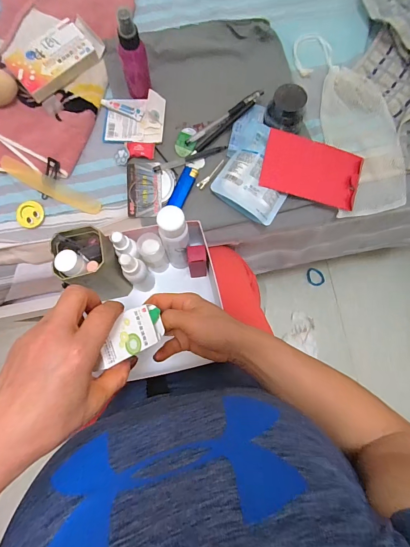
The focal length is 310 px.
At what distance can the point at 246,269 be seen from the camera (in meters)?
0.587

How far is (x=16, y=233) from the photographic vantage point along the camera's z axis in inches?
19.08

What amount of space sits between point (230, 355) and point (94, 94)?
465mm

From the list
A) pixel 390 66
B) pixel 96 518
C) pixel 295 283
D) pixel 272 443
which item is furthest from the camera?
pixel 295 283

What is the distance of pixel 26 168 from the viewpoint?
48.3 centimetres

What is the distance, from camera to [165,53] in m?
0.512

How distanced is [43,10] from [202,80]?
28.9 centimetres

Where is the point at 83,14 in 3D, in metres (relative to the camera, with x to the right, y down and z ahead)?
(-0.204, -0.435, 0.520)

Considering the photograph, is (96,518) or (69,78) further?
(69,78)

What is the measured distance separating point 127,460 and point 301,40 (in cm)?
64.5

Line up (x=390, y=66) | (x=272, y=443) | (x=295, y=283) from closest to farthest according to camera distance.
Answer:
1. (x=272, y=443)
2. (x=390, y=66)
3. (x=295, y=283)

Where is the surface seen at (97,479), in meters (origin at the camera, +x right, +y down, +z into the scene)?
(-0.079, 0.150, 0.226)

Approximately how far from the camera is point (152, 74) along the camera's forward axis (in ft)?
1.682

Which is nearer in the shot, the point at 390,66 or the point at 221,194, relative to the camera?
the point at 221,194

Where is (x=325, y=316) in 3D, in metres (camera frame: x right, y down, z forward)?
(0.366, 0.131, 0.941)

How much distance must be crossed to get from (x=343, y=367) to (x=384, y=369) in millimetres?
110

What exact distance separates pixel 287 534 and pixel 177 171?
45.0cm

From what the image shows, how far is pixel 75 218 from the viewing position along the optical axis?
49.4 cm

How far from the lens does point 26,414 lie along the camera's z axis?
211 millimetres

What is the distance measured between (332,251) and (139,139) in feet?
1.463

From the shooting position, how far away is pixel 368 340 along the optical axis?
0.923 meters

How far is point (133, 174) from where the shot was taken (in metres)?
0.490

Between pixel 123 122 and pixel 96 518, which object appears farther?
pixel 123 122
